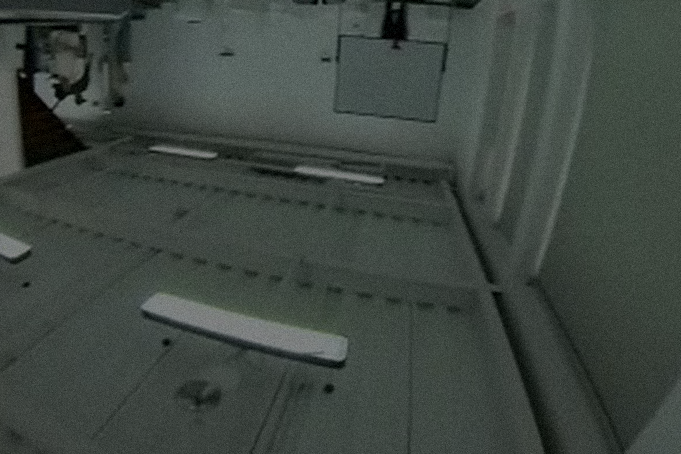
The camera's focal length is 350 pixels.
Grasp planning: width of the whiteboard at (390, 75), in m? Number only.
0.8
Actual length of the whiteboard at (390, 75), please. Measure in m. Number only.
1.2
